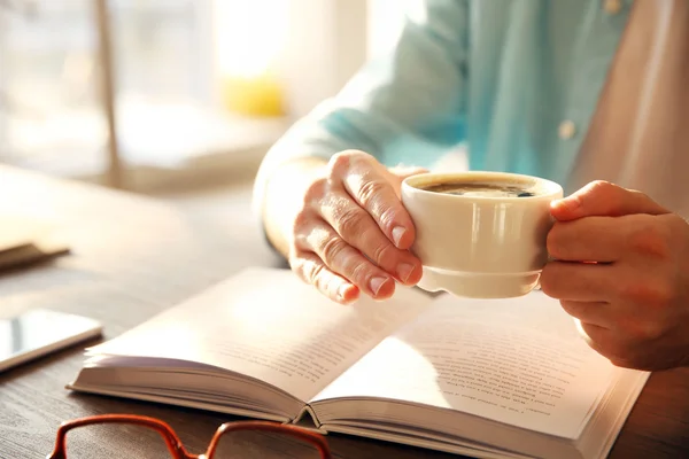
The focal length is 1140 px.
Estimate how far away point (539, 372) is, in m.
0.70
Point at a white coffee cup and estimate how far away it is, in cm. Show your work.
Pixel: (480, 233)
Edge pixels: (415, 226), (546, 239)
Apparent size = sqrt((546 - 415)**2 + (239 - 226)**2) = 132 px
Actual size ~ 7.6 cm
Depth = focal length * actual size / apparent size = 1140 * 7.6 / 132 = 65.6 cm
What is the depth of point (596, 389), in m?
0.68
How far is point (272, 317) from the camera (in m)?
0.79
